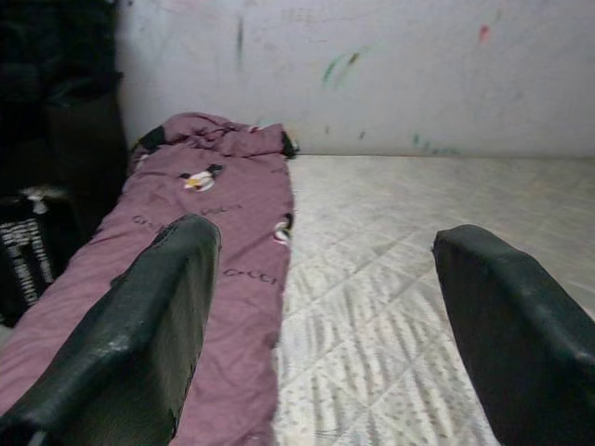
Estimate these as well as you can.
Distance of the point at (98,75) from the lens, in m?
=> 0.928m
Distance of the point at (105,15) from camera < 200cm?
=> Yes
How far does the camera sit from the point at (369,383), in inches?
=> 20.5in
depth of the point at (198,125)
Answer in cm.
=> 118.7cm
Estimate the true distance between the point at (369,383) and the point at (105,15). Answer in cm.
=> 103.9cm
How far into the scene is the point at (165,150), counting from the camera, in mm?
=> 1144mm
